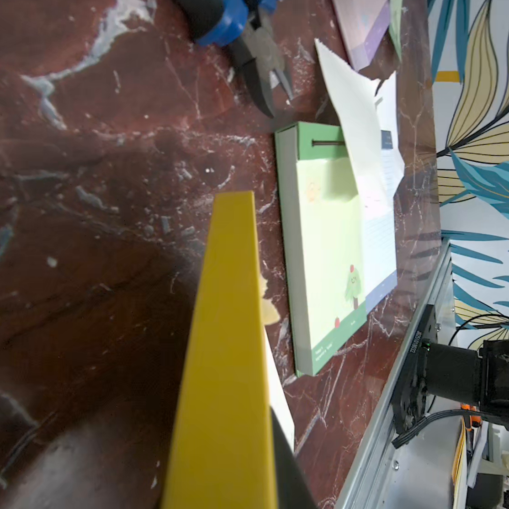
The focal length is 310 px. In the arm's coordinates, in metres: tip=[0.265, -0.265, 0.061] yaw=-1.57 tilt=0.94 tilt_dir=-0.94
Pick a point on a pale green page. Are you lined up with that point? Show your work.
Pale green page: at (326, 181)
Where the gripper would land if lowered straight down: (153, 380)
Error right in the image ≈ 0.115 m
Error up in the image ≈ 0.091 m
Image right, in the arm's axes = (cos(yaw), sin(yaw)) = (cos(-1.57), sin(-1.57)) = (0.001, -1.000)
Image up, in the arm's axes = (-sin(yaw), cos(yaw)) = (1.000, 0.001)
Move = error right × image right + error up × image up = 0.115 × (0.001, -1.000) + 0.091 × (1.000, 0.001) = (0.091, -0.115) m
Target = tip + move = (0.265, -0.265) + (0.091, -0.115) = (0.356, -0.380) m
Distance to move = √(0.091² + (-0.115)²) = 0.147 m
Lined up (within 0.02 m)? 0.147 ≥ 0.02, so no
